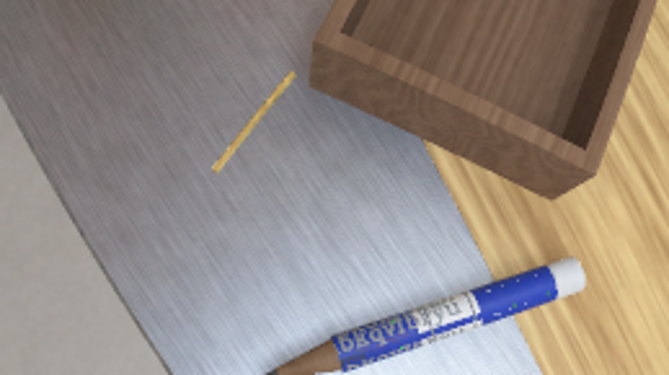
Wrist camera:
The camera depth at the surface at (233, 96) is 32 centimeters.
The camera depth at the marker seen at (437, 321) is 29 centimeters.
The camera depth at the surface at (202, 327) is 30 centimeters.
The camera depth at the surface at (213, 327) is 30 centimeters.
The camera depth at the surface at (94, 218) is 30 centimeters.
Straight-line distance, the marker seen at (437, 321) to the surface at (233, 96): 12 centimeters.
